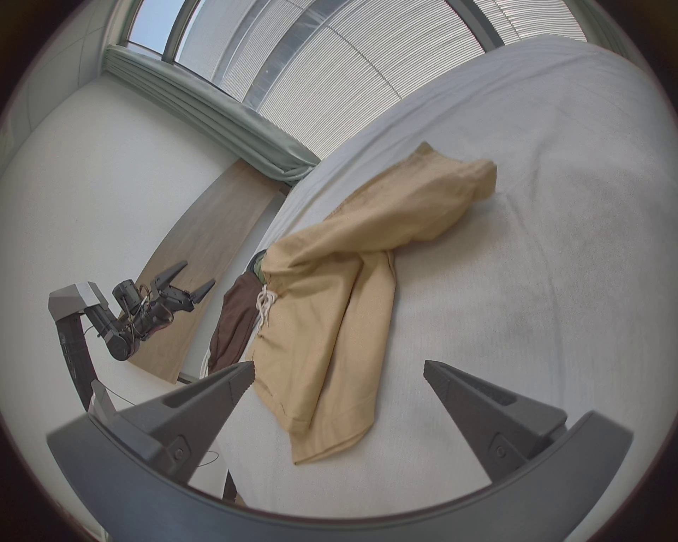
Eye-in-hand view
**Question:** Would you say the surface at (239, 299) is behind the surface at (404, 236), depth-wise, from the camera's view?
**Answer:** yes

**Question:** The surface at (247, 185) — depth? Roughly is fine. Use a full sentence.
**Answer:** The surface at (247, 185) sits 1.13m from the camera.

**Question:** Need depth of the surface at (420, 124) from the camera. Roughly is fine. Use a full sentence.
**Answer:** The depth at the surface at (420, 124) is 0.33m.

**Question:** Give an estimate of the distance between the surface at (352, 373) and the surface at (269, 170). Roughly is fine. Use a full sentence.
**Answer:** The distance of the surface at (352, 373) from the surface at (269, 170) is about 1.39m.

